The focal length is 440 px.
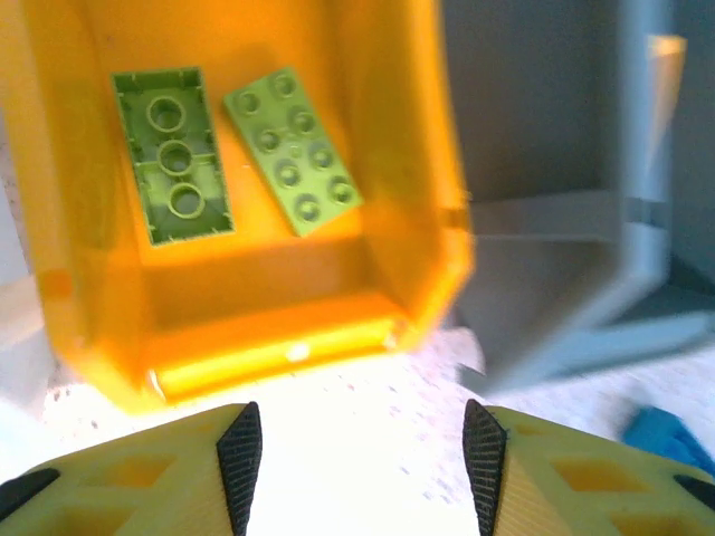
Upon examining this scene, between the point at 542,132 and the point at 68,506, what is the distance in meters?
0.15

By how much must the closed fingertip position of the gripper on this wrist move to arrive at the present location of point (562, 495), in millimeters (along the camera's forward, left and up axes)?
(-37, -26, 4)

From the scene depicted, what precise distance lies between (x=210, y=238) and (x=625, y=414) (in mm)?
272

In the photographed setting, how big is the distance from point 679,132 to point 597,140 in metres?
0.16

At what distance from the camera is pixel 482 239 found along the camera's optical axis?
0.615ft

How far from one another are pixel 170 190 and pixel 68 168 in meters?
0.05

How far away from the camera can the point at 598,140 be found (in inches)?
4.78

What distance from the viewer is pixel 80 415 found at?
179 millimetres

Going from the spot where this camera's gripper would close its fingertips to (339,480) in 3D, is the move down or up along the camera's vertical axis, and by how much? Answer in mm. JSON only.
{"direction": "down", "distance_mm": 73}

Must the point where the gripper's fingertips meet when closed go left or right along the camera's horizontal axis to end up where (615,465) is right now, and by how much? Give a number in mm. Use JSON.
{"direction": "right", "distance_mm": 38}

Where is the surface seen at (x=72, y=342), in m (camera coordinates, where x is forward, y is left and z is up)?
(0.108, 0.072, -0.019)

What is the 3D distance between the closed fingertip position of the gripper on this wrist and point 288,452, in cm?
13.2

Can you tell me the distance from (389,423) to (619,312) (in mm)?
125

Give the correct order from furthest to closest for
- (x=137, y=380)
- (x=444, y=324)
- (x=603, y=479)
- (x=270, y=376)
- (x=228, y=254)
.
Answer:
1. (x=444, y=324)
2. (x=228, y=254)
3. (x=270, y=376)
4. (x=137, y=380)
5. (x=603, y=479)

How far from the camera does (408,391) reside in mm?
226

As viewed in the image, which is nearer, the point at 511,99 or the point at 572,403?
the point at 511,99

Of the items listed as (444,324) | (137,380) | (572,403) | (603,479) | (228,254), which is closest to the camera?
(603,479)

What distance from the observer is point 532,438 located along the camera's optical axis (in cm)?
7.2

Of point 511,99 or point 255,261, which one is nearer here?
point 511,99

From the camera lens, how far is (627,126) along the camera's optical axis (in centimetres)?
11.1

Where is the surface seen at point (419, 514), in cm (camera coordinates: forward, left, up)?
(23.3, -3.4, -13.3)

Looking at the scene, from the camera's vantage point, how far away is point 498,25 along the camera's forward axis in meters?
0.16

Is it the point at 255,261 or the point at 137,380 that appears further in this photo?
the point at 255,261

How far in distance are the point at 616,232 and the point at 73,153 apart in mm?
150

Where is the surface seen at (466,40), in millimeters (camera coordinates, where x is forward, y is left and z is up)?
(184, -46, 97)

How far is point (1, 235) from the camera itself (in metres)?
0.16

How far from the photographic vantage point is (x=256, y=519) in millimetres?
205
